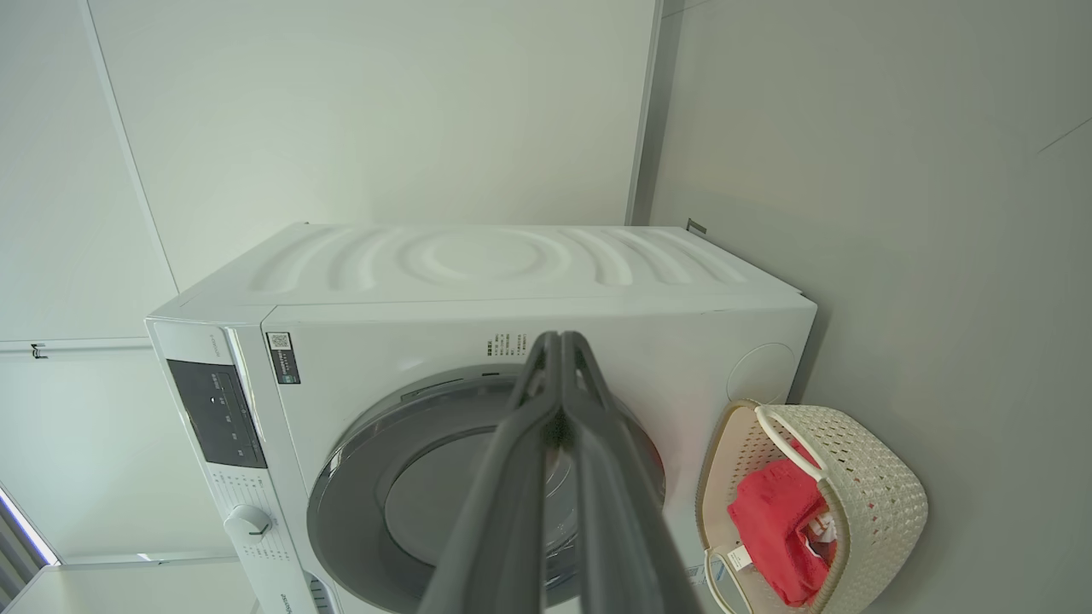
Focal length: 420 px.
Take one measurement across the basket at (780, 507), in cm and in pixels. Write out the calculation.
Physical size ≈ 23.2 cm
Edge pixels: (697, 507), (926, 507)
Size in pixels = 926 - 697 = 229 px
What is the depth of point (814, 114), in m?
0.448
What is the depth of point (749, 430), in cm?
48.6
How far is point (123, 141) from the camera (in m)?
0.752
